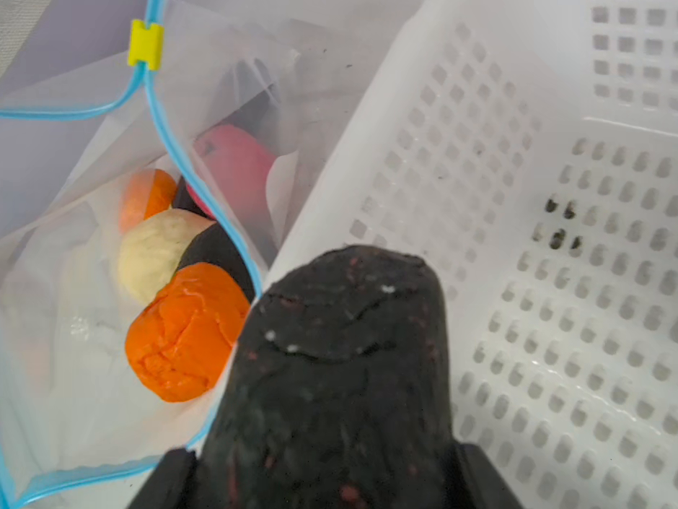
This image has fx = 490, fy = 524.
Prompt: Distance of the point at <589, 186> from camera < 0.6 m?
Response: yes

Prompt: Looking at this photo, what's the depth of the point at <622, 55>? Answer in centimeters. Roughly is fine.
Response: 22 cm

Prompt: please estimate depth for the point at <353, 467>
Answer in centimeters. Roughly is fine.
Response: 8 cm

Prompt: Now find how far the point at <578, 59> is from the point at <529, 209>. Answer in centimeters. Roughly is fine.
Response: 7 cm

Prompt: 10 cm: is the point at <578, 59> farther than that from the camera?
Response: yes

